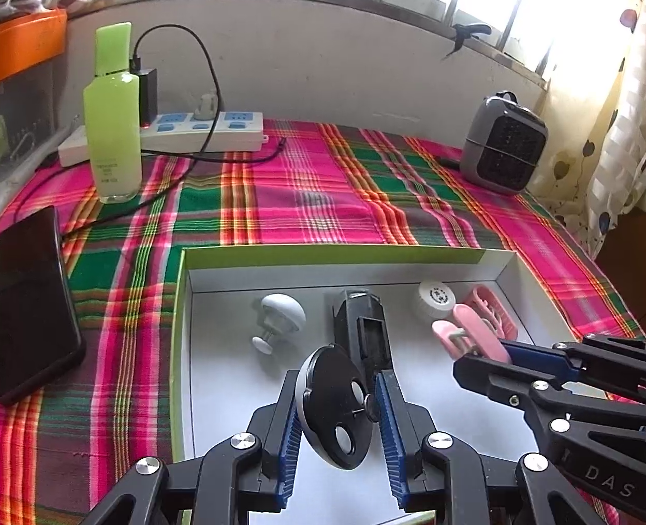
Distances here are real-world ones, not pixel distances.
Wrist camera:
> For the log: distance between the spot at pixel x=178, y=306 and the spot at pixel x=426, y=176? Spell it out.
Thirty-four centimetres
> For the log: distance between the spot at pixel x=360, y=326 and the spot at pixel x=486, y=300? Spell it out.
Eleven centimetres
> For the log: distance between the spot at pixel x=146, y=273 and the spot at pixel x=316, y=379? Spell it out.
Fifteen centimetres
